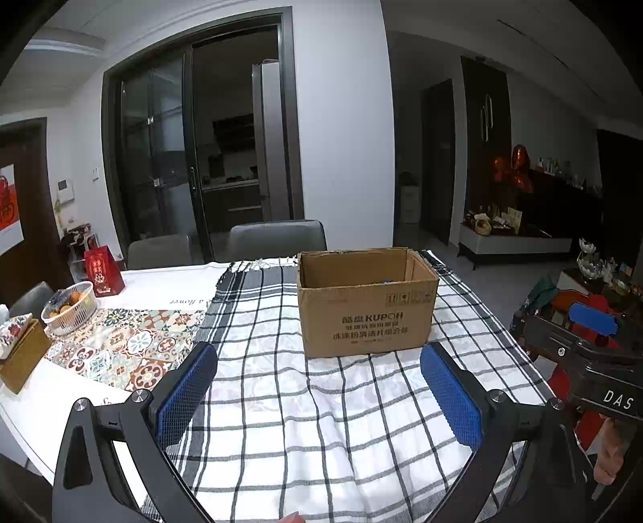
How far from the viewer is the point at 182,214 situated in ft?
5.308

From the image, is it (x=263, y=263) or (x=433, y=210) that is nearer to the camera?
(x=263, y=263)

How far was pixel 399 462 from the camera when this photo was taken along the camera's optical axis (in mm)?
243

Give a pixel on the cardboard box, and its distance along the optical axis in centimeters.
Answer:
(367, 317), 39.0 centimeters

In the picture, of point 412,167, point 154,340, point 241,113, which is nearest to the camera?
point 154,340

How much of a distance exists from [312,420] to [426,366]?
28.5 centimetres

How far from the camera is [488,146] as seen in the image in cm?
189.5

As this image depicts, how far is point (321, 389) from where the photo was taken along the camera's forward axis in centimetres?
37.3

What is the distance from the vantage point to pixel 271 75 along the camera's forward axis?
1.250m

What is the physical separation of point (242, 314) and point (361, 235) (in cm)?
120.5

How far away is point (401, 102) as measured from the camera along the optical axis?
2868 millimetres

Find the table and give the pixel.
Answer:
(168,284)

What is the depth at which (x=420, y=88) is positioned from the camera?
264.3cm

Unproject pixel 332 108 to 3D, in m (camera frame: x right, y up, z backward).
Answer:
(0.086, 0.984, -1.237)

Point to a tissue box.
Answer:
[18, 349]

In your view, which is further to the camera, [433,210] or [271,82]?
[433,210]

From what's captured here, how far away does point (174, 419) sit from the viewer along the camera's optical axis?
65 mm

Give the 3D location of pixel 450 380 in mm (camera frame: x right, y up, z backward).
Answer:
(50, -41, -78)

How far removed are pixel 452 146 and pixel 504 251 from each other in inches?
52.29

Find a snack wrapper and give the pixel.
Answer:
(386, 281)

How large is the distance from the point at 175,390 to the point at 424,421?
13.98 inches

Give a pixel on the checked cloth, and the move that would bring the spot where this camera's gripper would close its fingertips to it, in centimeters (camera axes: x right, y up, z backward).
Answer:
[281,422], offset (-5.5, -18.6, -18.7)
